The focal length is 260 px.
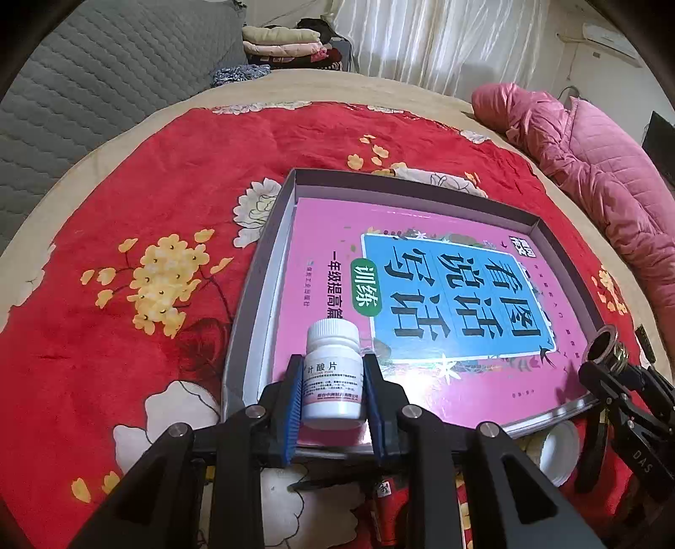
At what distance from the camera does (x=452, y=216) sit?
249mm

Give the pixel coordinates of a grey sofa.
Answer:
(85, 85)

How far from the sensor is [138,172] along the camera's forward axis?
0.244 metres

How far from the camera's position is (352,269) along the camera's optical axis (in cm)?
18.6

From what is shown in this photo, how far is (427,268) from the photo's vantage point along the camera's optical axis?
0.195 meters

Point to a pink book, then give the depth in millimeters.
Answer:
[422,304], 173 millimeters

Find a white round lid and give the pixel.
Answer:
[556, 452]

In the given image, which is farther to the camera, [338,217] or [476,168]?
[476,168]

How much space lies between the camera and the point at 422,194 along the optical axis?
9.35 inches

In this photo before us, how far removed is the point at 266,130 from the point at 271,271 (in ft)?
1.010

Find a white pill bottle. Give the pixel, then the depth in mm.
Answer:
(333,373), 101 mm

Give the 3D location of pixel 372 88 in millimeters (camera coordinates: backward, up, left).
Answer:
(-794, 837, -154)

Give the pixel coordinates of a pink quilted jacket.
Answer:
[591,168]

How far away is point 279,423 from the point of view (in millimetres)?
74

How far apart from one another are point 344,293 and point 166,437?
13.5 centimetres

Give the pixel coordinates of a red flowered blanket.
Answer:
(126, 210)

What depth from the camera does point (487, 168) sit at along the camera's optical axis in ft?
1.235

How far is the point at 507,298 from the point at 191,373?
24.1 cm

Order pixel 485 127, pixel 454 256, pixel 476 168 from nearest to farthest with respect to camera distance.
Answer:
pixel 454 256 < pixel 476 168 < pixel 485 127

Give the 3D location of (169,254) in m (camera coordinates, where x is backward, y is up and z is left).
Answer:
(-0.171, 0.032, 0.129)

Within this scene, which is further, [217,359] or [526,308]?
[526,308]

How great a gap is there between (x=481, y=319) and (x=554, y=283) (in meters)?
0.140

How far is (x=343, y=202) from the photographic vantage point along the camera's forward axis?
237mm
